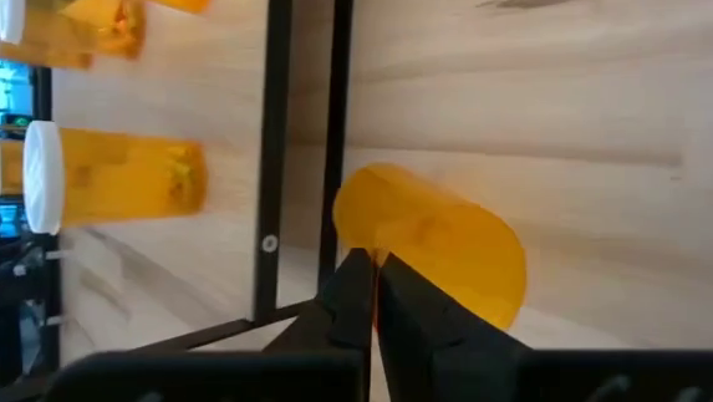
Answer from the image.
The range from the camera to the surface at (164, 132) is 226 mm.
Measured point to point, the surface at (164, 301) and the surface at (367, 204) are 243 mm apart.
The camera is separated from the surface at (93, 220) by 165 mm.
